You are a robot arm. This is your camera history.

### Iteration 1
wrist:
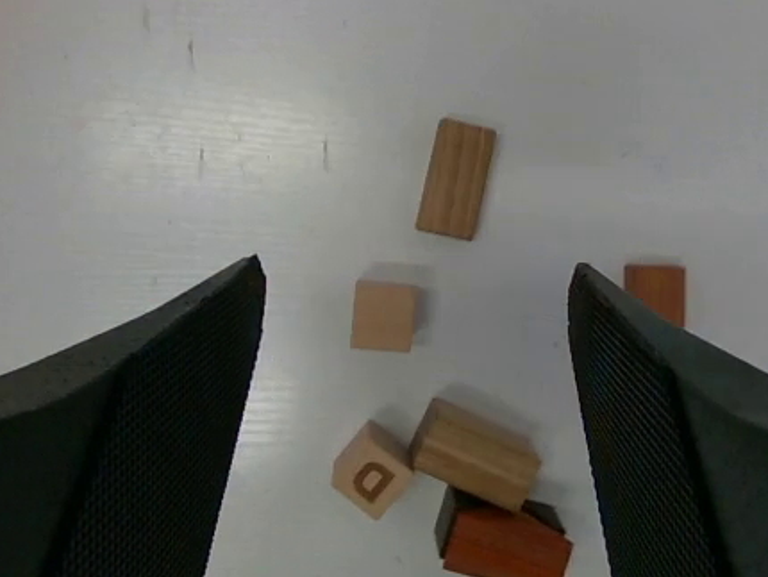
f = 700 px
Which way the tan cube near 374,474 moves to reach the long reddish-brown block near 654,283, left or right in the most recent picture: right.

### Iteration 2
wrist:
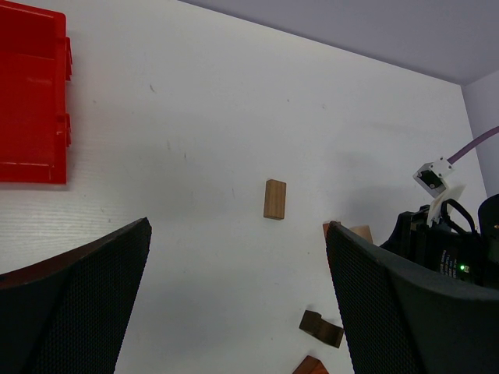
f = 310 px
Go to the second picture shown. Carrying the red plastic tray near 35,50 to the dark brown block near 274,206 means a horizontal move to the right in the frame.
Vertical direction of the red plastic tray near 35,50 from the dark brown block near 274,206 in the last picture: up
